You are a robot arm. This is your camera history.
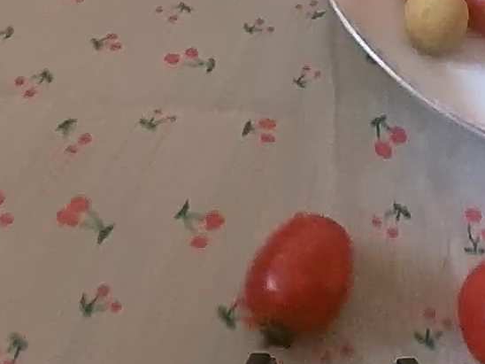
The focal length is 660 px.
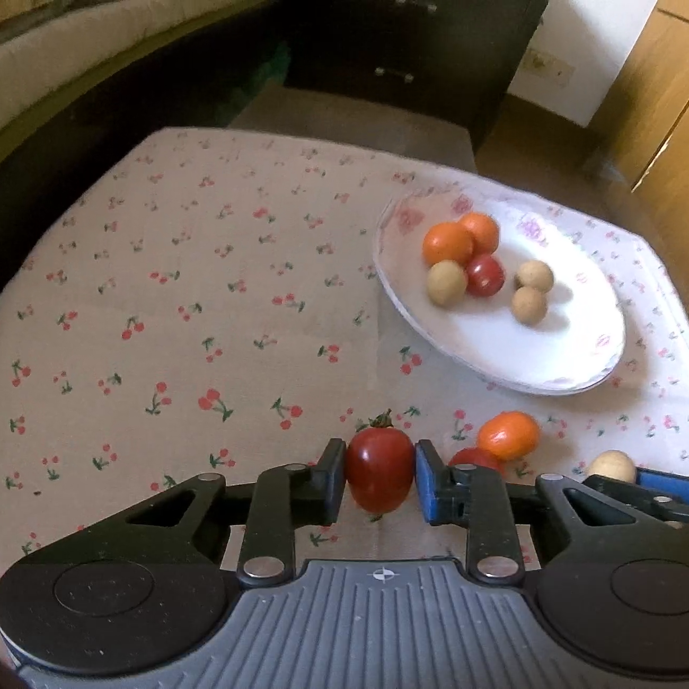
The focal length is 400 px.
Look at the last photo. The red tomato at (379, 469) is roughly 3.0 cm across.
